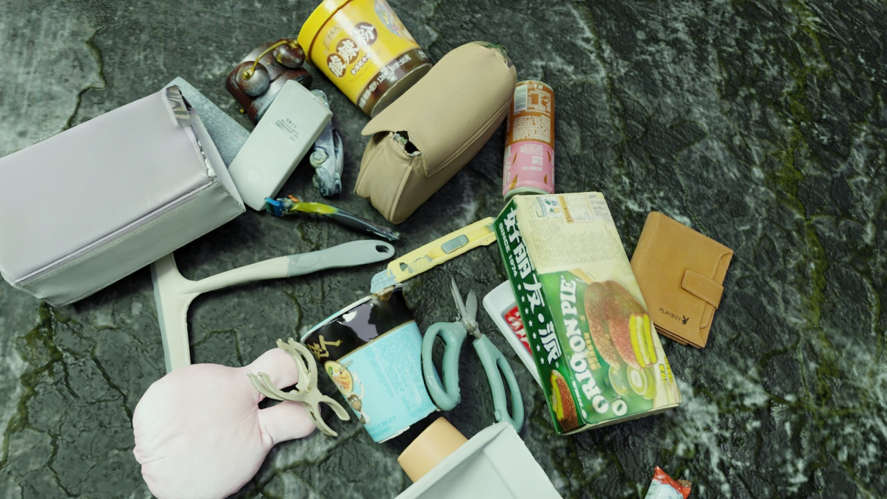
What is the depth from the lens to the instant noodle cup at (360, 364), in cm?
59.6
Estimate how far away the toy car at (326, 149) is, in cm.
69.3
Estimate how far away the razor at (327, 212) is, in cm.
66.3
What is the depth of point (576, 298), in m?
0.62
